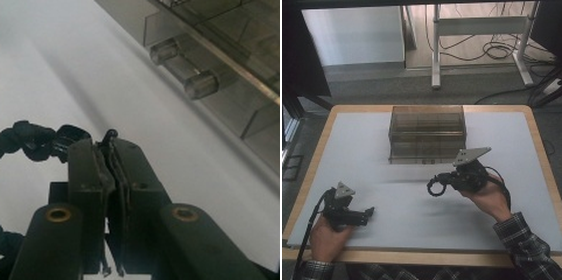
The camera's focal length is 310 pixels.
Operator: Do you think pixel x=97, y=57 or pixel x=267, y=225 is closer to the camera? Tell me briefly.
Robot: That would be pixel x=267, y=225.
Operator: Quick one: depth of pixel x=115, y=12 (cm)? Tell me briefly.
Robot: Depth: 18.0 centimeters.
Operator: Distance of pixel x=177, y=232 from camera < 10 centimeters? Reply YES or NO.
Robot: YES
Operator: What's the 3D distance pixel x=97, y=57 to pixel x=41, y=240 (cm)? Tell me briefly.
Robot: Around 23.0 centimeters, point to point.
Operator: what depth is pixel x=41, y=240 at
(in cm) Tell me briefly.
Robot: About 5.9 centimeters from the camera.
